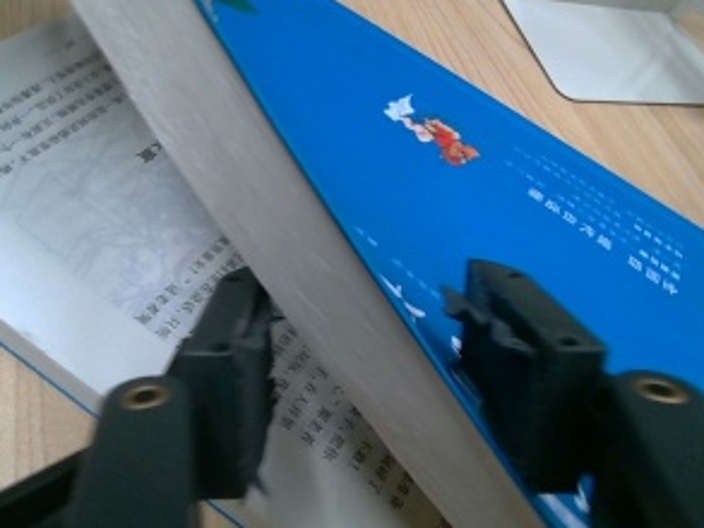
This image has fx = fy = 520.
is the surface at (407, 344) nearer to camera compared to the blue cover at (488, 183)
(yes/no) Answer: yes
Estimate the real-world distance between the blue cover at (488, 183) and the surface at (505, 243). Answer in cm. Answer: 3.0 cm
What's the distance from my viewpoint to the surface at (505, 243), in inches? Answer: 5.6 in
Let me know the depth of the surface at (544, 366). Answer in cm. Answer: 7.1 cm
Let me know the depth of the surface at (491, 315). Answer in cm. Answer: 8.7 cm
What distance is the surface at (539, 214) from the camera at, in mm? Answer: 164 mm
